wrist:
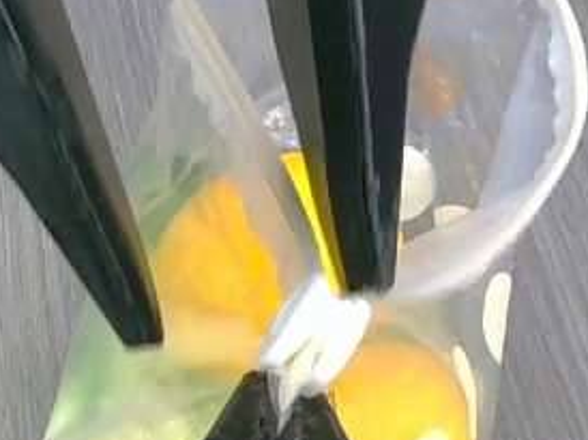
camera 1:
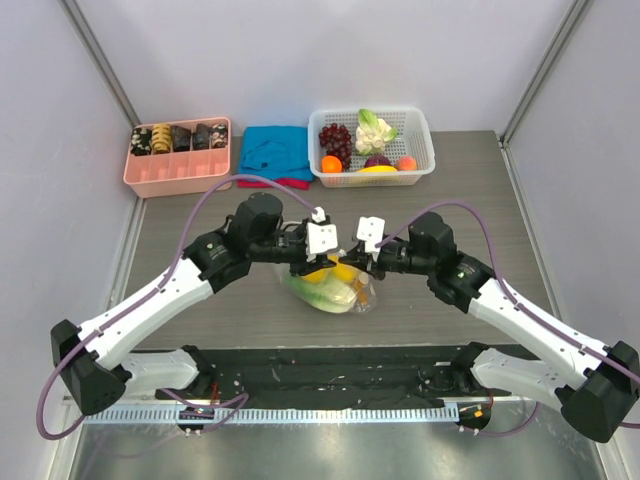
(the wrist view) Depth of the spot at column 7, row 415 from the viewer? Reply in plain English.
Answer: Close to 0.351 m.
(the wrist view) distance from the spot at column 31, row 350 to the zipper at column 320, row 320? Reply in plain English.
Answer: It's about 0.274 m.
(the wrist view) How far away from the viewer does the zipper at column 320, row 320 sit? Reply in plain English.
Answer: 0.122 m, roughly.
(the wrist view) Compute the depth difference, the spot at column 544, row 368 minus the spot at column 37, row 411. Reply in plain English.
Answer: By about 0.055 m.
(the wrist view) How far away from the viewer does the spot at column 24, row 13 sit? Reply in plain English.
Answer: It's about 0.088 m away.
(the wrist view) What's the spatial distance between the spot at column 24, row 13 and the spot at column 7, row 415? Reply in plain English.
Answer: It comes to 0.298 m.
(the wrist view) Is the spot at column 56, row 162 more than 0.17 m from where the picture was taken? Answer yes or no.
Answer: No
